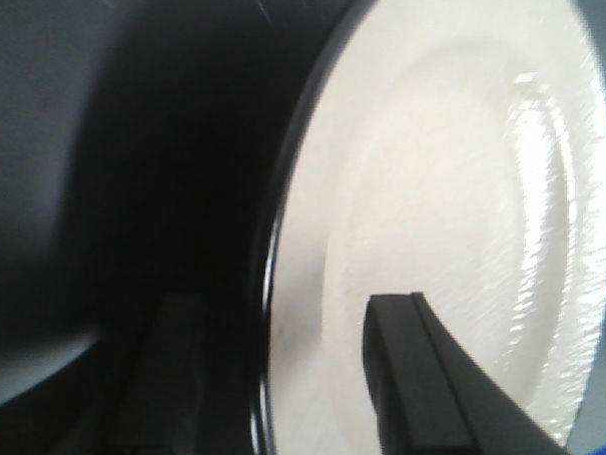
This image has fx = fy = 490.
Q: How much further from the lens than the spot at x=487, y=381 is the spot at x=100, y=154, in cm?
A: The difference in camera distance, the spot at x=100, y=154 minus the spot at x=487, y=381, is 3.2 cm.
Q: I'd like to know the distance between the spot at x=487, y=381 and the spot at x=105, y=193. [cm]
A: A straight line from the spot at x=487, y=381 to the spot at x=105, y=193 would be 8.9 cm long.
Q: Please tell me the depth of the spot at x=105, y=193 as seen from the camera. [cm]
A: The camera's distance to the spot at x=105, y=193 comes out to 11.5 cm.
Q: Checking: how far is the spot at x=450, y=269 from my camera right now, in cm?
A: The camera's distance to the spot at x=450, y=269 comes out to 19.4 cm.
